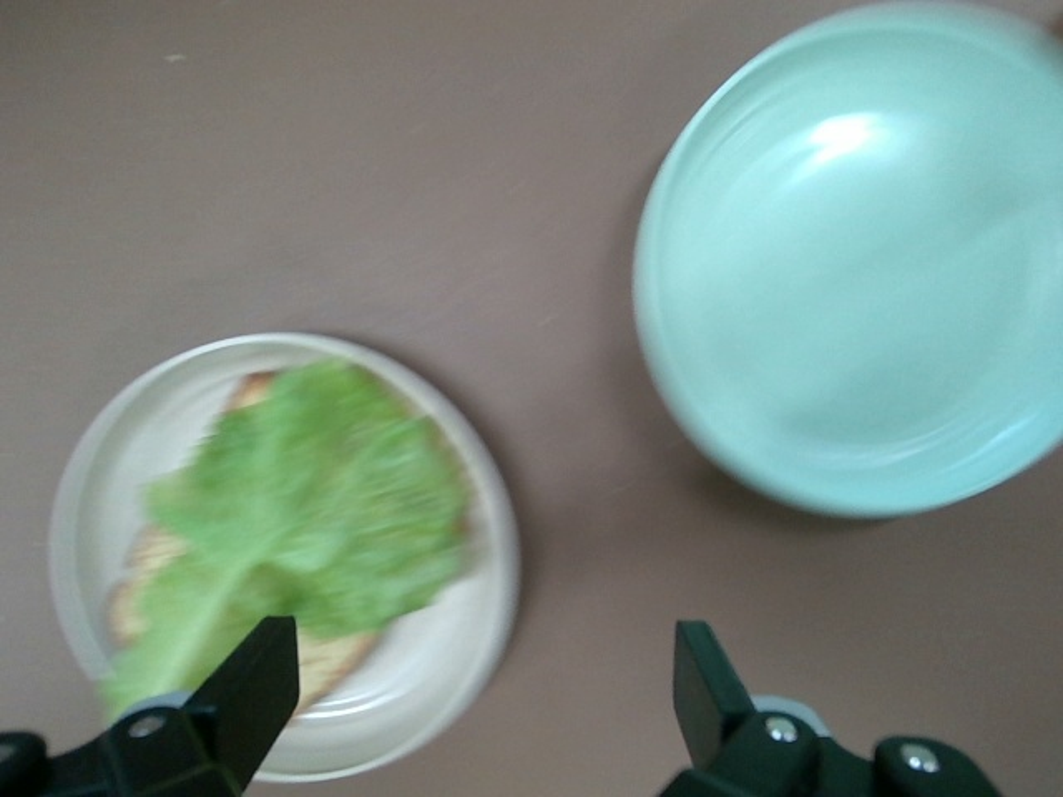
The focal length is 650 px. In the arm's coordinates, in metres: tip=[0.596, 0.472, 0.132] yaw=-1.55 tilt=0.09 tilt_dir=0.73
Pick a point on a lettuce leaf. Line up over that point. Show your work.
Lettuce leaf: at (319, 505)
Spot straight below the gripper: (526, 515)
Offset right in the image ~ -0.081 m
Offset up in the image ~ 0.014 m
Image right, in the arm's axes = (cos(yaw), sin(yaw)) = (cos(-1.55), sin(-1.55)) = (0.021, -1.000)
Image up, in the arm's axes = (-sin(yaw), cos(yaw)) = (1.000, 0.021)
Move = offset right * image right + offset up * image up = -0.081 * (0.021, -1.000) + 0.014 * (1.000, 0.021) = (0.012, 0.081) m
New position = tip + move = (0.596, 0.472) + (0.012, 0.081) = (0.608, 0.553) m
Length of the move = sqrt(0.012**2 + 0.081**2) = 0.082 m
Lined up already (within 0.02 m)? 0.082 >= 0.02, so no
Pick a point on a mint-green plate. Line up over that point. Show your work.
Mint-green plate: at (851, 253)
Spot straight below the gripper: (526, 515)
Offset right in the image ~ 0.143 m
Offset up in the image ~ 0.117 m
Image right, in the arm's axes = (cos(yaw), sin(yaw)) = (cos(-1.55), sin(-1.55)) = (0.021, -1.000)
Image up, in the arm's axes = (-sin(yaw), cos(yaw)) = (1.000, 0.021)
Move = offset right * image right + offset up * image up = 0.143 * (0.021, -1.000) + 0.117 * (1.000, 0.021) = (0.120, -0.141) m
New position = tip + move = (0.596, 0.472) + (0.120, -0.141) = (0.716, 0.331) m
Length of the move = sqrt(0.120**2 + (-0.141)**2) = 0.185 m
Lined up already (within 0.02 m)? 0.185 >= 0.02, so no
